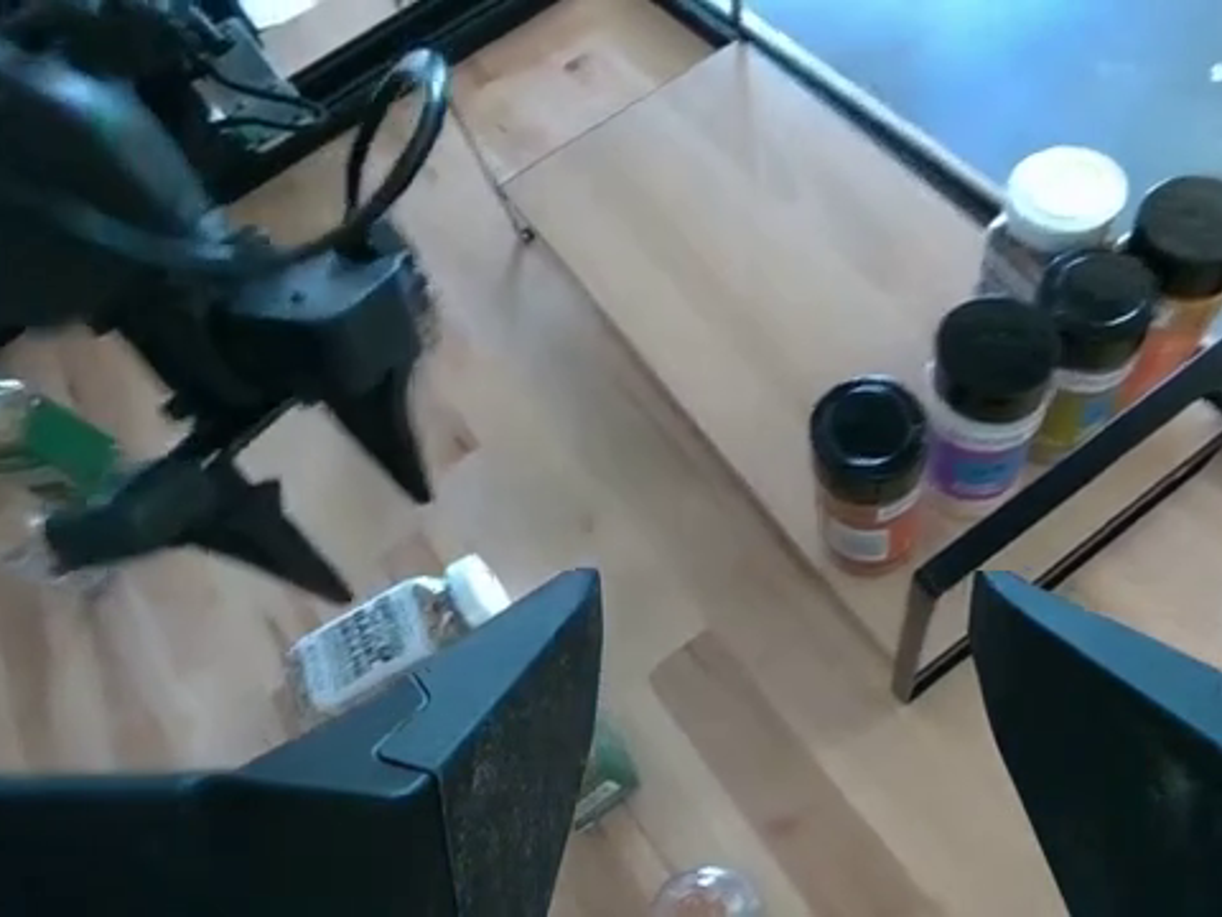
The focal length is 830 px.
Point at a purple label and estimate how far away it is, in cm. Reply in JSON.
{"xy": [971, 475], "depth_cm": 34.8}
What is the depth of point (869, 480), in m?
0.297
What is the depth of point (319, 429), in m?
0.535
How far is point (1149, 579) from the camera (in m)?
0.405
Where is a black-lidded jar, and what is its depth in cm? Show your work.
Position in the image: (994, 360)
Opposite edges: (930, 388), (1039, 415)
Size in pixels = sqrt((1039 - 930)^2 + (415 - 388)^2) = 112 px
Actual size: about 4.1 cm
Depth = focal length * actual size / size in pixels = 830 * 4.1 / 112 = 30.4 cm
